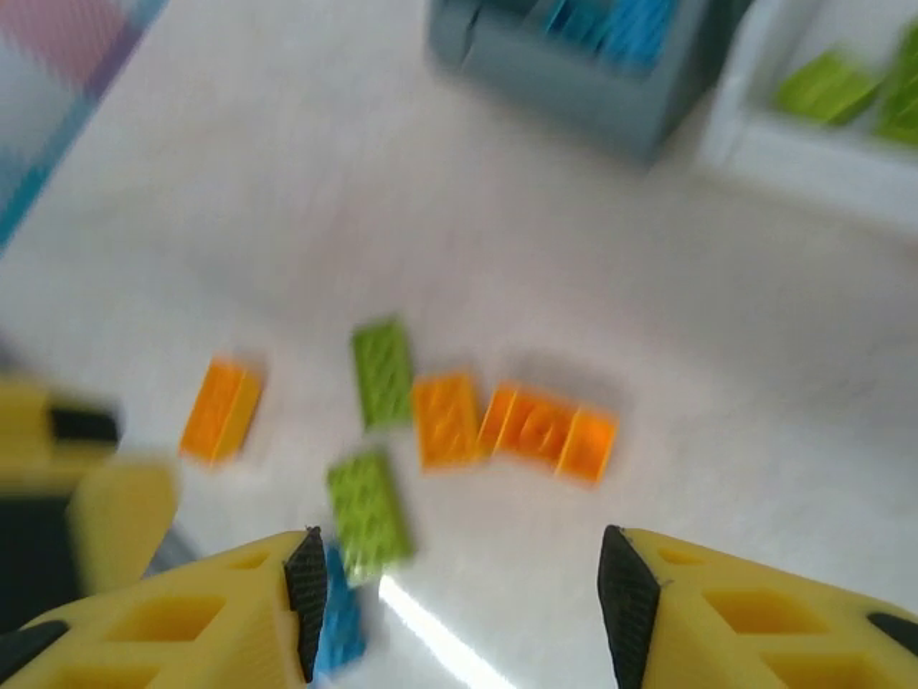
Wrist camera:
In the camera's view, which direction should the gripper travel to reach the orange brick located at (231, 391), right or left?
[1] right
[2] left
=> [2] left
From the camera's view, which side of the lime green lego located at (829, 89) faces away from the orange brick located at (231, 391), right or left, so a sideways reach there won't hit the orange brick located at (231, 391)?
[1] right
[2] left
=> [1] right
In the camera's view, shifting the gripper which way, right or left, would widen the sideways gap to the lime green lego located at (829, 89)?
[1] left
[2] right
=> [1] left
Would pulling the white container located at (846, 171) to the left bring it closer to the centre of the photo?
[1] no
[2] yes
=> [2] yes
